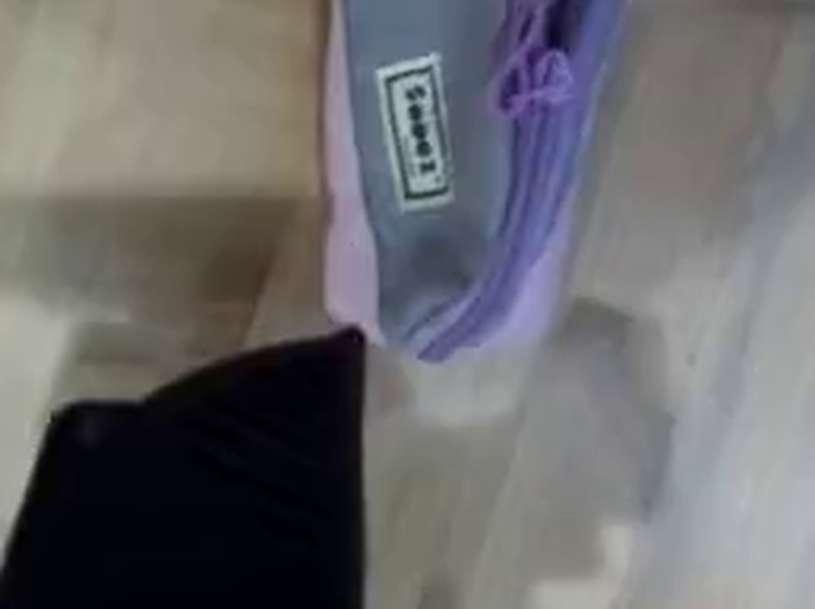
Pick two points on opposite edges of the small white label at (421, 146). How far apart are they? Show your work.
Real size: about 3.8 cm
Edge pixels: (407, 62), (431, 205)
Size in the image = sqrt((431 - 407)^2 + (205 - 62)^2) = 145 px
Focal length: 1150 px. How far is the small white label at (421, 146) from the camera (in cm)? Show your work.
Depth = focal length * real size / size in the image = 1150 * 3.8 / 145 = 30.1 cm
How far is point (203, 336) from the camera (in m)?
0.349
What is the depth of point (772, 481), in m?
0.379
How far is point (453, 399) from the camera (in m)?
0.362
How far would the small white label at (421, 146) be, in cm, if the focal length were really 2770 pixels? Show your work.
Depth = focal length * real size / size in the image = 2770 * 3.8 / 145 = 72.6 cm
